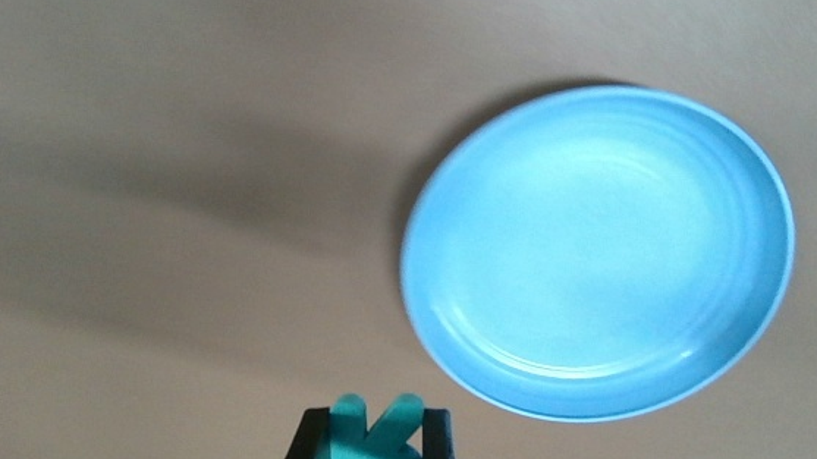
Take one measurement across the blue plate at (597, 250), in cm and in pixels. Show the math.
Physical size ≈ 19.6 cm
Edges: (402, 253), (792, 253)
Apparent size = 792 − 402 = 390 px
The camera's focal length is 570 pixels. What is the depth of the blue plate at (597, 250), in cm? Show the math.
Depth = focal length × physical size / apparent size = 570 × 19.6 / 390 = 28.6 cm
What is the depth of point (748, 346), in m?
0.304
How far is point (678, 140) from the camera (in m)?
0.275
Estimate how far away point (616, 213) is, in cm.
29.8
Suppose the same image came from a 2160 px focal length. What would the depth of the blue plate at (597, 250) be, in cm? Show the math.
Depth = focal length × physical size / apparent size = 2160 × 19.6 / 390 = 108.6 cm
